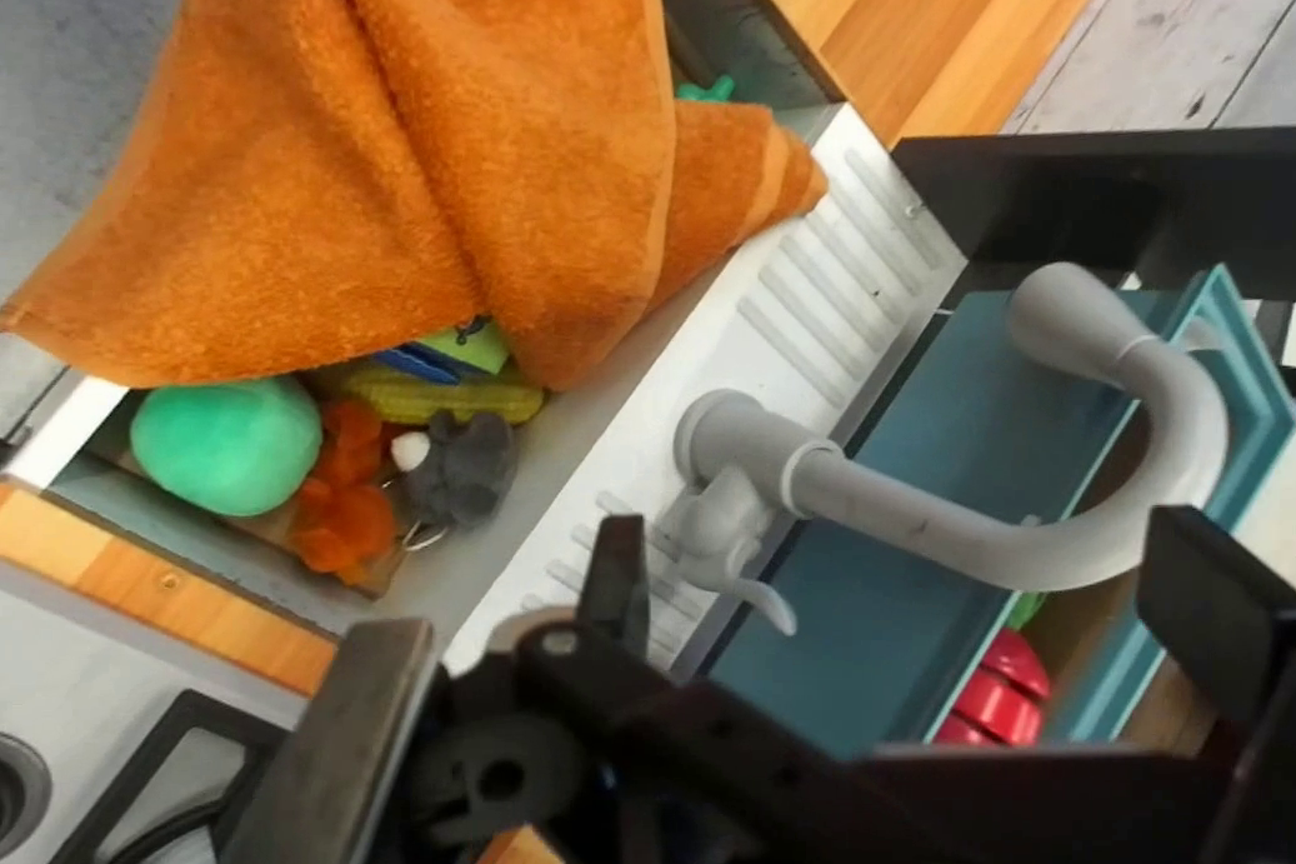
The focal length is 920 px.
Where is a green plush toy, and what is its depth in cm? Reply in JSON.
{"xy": [221, 435], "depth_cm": 32.8}
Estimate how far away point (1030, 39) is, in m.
0.459
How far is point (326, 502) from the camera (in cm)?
37.4
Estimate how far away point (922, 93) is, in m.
0.431
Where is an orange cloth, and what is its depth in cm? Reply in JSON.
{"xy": [410, 164], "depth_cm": 28.5}
